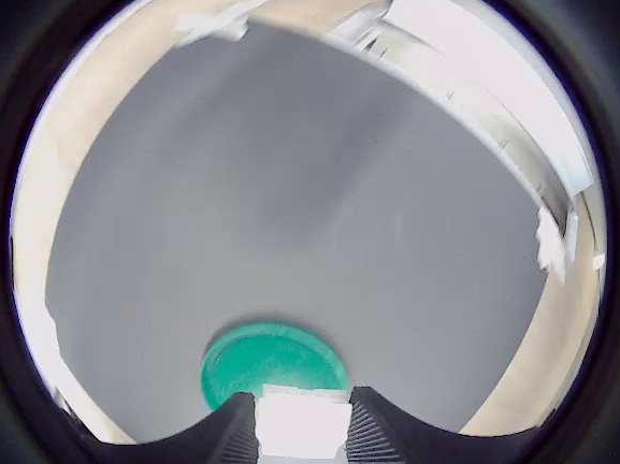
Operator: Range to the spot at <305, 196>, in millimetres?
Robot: 169 millimetres
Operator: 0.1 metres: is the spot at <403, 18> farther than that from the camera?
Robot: Yes
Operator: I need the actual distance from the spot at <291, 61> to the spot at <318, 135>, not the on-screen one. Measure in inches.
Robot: 2.6 inches
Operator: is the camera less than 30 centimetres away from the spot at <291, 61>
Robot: Yes
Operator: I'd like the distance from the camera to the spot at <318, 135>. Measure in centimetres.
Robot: 17.3 centimetres
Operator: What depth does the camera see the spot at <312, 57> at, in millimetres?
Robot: 181 millimetres
